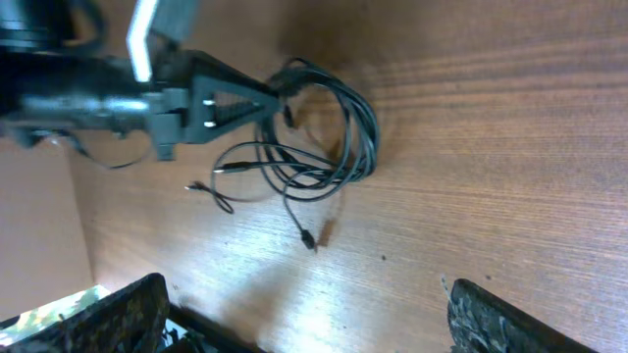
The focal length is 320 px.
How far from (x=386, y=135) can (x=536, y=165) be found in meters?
0.111

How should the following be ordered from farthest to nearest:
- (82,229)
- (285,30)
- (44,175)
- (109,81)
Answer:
(82,229)
(44,175)
(285,30)
(109,81)

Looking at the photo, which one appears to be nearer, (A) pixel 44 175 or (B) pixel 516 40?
(B) pixel 516 40

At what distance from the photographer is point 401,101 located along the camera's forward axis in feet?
0.864

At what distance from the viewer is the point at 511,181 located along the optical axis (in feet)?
0.735

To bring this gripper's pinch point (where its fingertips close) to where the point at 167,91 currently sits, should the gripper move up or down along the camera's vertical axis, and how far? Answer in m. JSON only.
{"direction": "up", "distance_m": 0.094}

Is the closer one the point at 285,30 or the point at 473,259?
the point at 473,259

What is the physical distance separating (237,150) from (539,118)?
12.23 inches

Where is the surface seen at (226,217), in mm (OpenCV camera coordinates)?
(-117, 58, 440)

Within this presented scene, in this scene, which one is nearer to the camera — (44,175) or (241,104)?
(241,104)

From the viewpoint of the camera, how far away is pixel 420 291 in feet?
0.922

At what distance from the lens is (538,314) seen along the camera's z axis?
0.747 ft

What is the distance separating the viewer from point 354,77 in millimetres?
286

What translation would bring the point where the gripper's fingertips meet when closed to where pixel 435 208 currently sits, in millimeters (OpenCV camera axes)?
(102, -8, 166)

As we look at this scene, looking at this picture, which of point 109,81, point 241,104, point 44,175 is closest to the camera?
point 109,81

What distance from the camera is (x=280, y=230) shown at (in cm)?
37.9

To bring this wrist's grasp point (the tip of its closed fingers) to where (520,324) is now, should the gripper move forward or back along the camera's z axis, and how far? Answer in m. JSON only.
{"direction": "back", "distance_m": 0.029}

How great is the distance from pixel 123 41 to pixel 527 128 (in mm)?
610

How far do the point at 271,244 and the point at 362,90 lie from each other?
21.6 cm

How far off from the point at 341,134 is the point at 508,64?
14.3cm

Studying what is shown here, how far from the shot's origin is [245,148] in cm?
39.2

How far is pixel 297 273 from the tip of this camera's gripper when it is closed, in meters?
0.289

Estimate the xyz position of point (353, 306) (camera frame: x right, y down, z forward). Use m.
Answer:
(0.044, 0.136, 0.330)

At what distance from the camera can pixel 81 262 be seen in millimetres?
849

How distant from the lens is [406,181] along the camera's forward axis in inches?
10.73

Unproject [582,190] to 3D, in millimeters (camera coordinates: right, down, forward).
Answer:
(173, 10, 201)

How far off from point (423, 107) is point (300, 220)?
0.178 m
